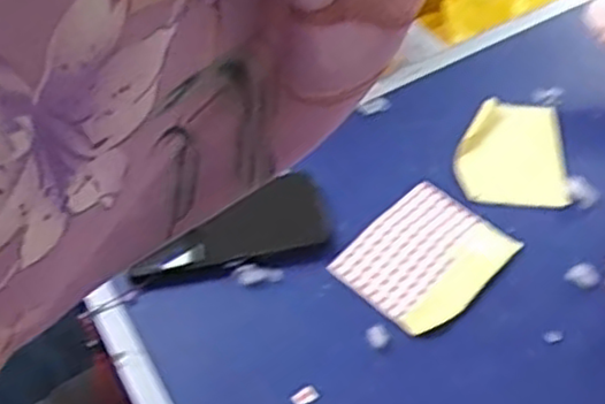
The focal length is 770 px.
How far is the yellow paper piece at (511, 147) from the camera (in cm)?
70.6
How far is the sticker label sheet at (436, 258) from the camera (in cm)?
62.3
